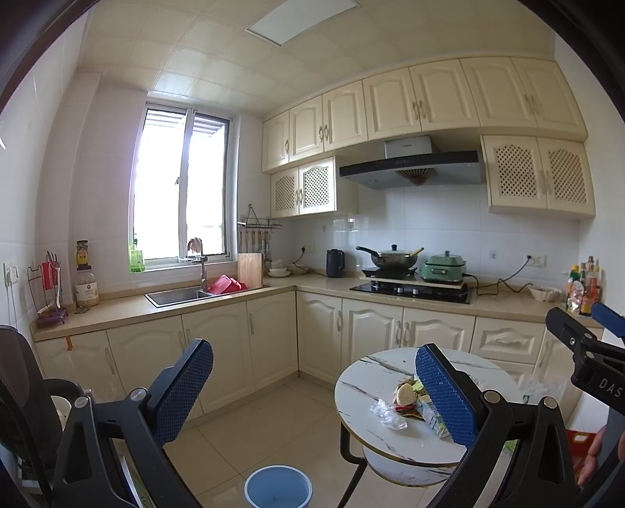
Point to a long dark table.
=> long dark table not visible
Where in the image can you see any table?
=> [363, 387]
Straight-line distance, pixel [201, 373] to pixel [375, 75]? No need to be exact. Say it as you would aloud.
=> one hundred eighty-eight centimetres
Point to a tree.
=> can't see any tree
